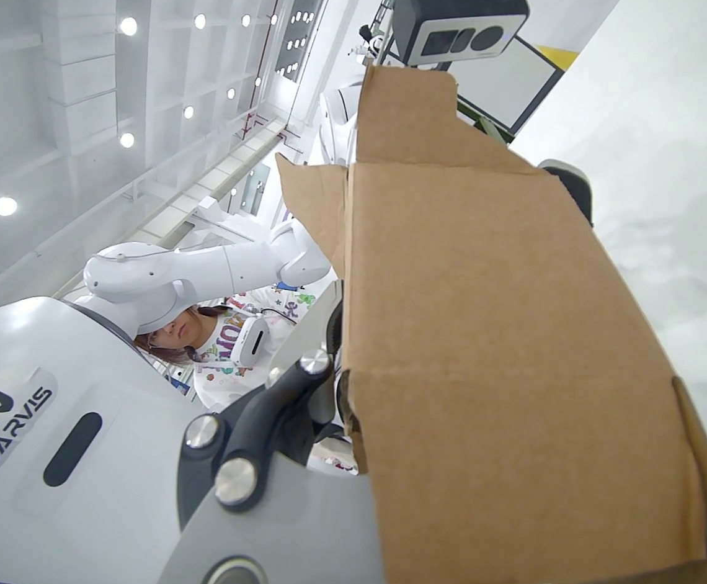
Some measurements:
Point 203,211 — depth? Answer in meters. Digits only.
5.598

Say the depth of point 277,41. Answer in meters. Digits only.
5.795

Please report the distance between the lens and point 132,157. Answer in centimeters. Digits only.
458.2

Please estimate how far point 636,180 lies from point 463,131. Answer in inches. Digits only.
10.9

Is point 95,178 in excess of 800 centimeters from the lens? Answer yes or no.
No

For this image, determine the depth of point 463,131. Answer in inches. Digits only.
4.1

